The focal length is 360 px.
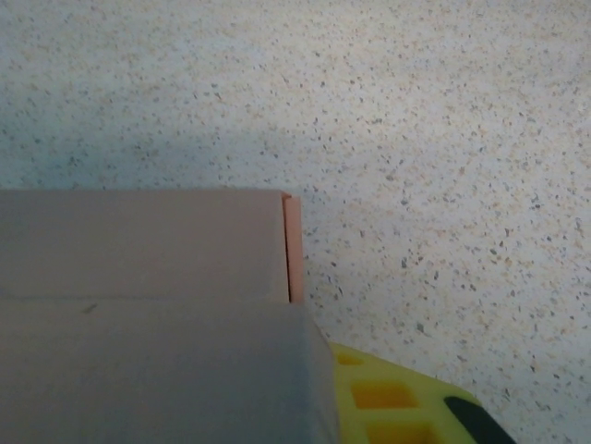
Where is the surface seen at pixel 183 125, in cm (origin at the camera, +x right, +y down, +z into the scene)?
(-6.9, -6.1, 22.0)

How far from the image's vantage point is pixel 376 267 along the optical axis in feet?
0.582

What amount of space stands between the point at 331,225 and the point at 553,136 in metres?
0.159

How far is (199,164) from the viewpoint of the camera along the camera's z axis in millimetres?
205

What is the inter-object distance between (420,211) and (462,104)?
0.309 ft

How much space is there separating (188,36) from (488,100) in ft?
0.711

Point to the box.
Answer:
[138,305]

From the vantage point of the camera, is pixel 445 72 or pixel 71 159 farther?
pixel 445 72

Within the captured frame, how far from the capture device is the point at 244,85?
240 mm

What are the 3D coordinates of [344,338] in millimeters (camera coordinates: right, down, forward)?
(21, 50, 160)

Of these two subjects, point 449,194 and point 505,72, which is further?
point 505,72

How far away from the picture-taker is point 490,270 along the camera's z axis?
179 mm

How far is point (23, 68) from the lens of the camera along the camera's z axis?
241mm

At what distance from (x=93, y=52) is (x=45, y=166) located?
0.334ft

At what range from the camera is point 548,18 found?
0.959ft

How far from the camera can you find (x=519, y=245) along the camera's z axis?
18.6cm

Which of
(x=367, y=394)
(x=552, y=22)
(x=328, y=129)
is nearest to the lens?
(x=367, y=394)

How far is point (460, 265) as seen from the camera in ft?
0.589
